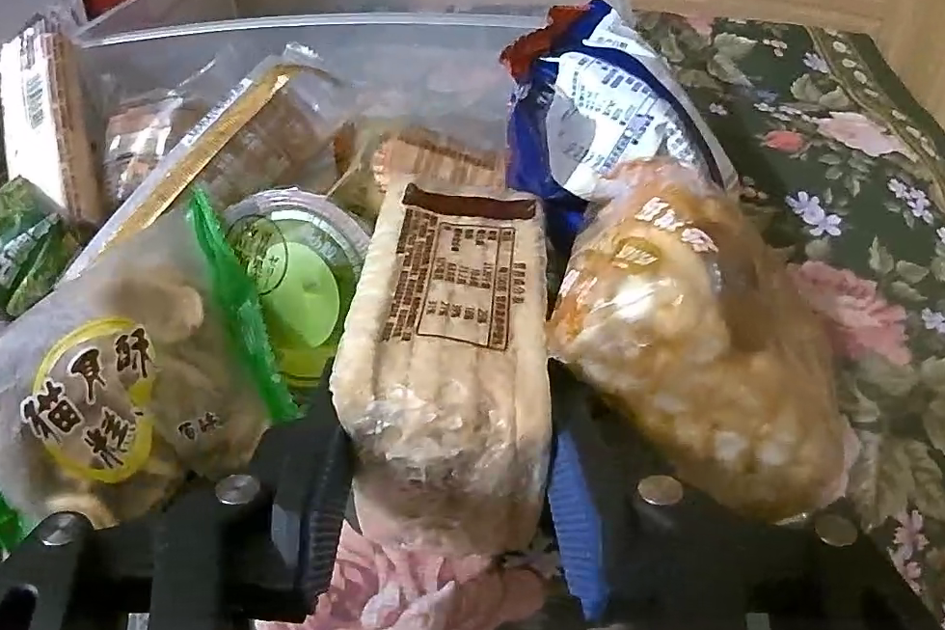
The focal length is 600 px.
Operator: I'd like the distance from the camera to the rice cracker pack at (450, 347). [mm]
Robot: 105 mm
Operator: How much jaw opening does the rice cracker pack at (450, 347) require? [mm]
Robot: 37 mm
